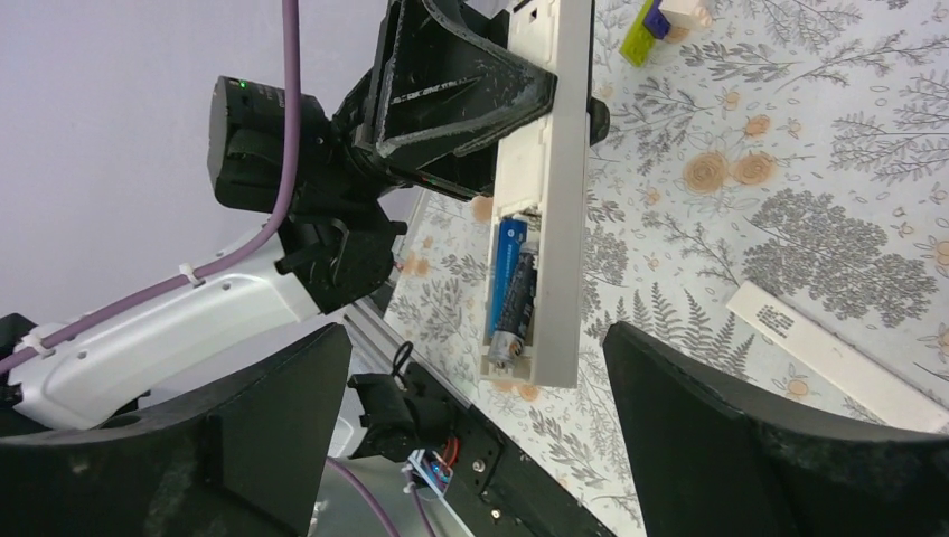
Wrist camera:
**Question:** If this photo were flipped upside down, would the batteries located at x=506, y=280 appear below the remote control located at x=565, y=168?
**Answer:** no

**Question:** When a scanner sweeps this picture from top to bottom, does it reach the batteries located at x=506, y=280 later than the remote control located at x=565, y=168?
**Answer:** yes

